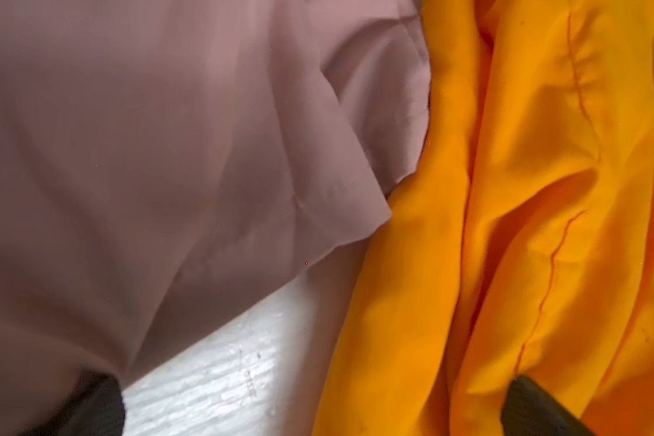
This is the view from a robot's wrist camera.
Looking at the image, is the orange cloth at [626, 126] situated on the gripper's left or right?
right
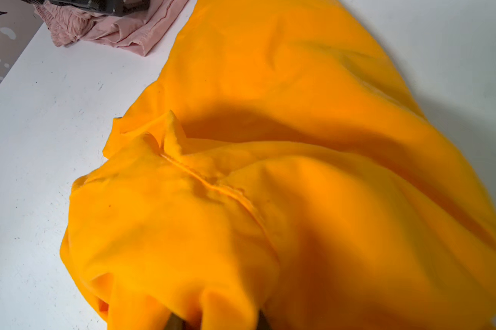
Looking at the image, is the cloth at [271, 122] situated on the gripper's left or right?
right
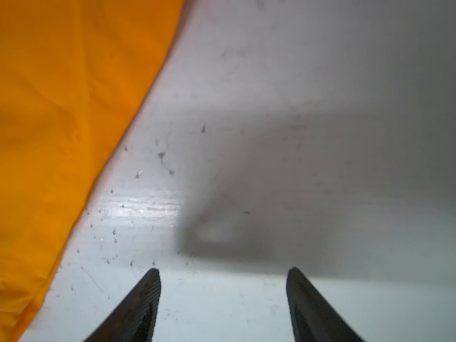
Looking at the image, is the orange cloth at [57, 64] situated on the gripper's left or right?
left
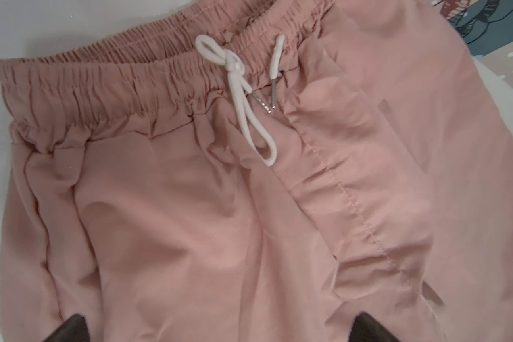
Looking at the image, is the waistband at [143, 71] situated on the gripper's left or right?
left
